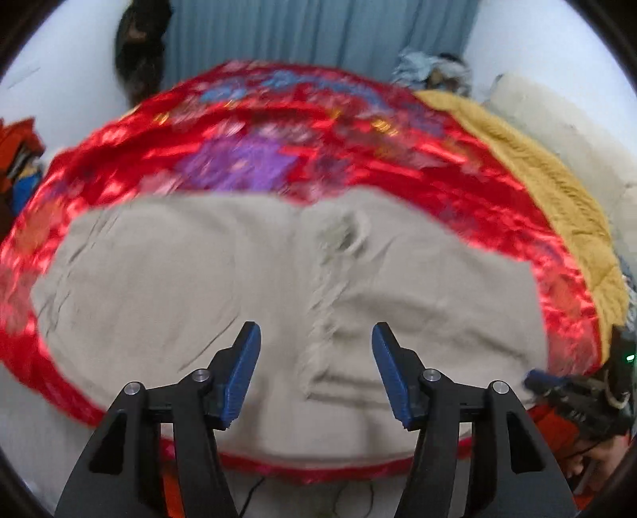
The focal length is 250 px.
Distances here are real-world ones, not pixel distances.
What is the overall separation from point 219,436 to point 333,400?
7.7 cm

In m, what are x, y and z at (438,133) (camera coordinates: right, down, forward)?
(0.400, -0.421, 0.643)

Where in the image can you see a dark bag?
(139, 48)

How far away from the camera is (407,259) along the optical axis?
0.788 feet

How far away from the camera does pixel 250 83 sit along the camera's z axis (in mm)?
686

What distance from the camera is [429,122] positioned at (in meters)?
0.70

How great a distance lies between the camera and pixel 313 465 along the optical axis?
0.373 feet

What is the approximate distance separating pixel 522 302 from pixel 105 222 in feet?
1.70

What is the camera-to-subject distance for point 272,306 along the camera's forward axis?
0.18 m

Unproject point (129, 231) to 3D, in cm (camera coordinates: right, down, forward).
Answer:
(-18.2, -3.2, 18.8)

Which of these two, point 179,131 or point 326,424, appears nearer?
point 326,424

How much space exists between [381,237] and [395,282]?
5.2cm

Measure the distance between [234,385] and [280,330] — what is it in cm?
9.5

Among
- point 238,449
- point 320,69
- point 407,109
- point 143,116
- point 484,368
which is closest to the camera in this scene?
point 238,449

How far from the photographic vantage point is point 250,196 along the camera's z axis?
23.6 cm

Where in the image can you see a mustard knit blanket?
(557, 191)

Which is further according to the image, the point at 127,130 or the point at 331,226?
the point at 127,130

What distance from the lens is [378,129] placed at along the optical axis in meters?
0.50

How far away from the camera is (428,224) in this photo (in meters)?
0.27

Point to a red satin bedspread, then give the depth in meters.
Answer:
(278, 119), 0.411 meters
